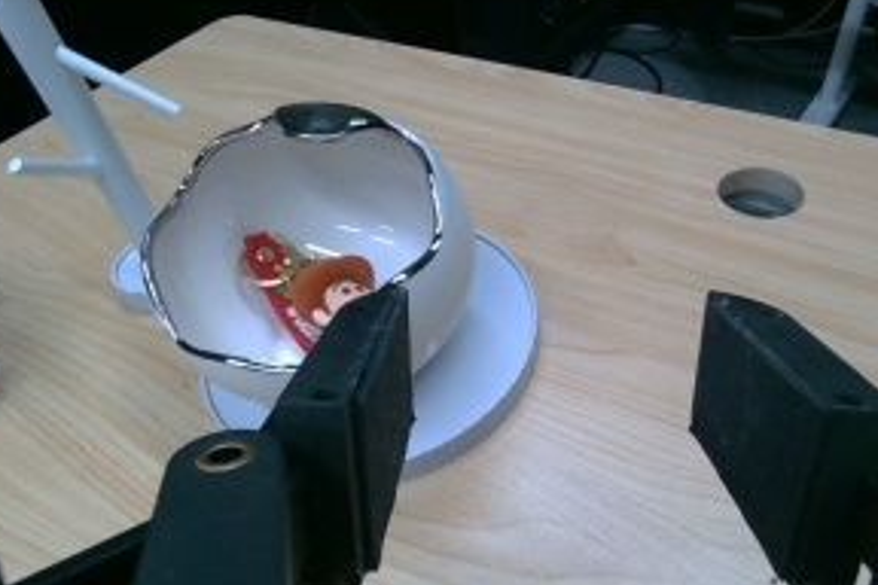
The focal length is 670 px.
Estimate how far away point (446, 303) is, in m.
0.265
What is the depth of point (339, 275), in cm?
30.1
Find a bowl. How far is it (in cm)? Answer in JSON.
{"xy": [315, 190], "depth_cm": 33.2}
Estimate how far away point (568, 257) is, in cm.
37.3
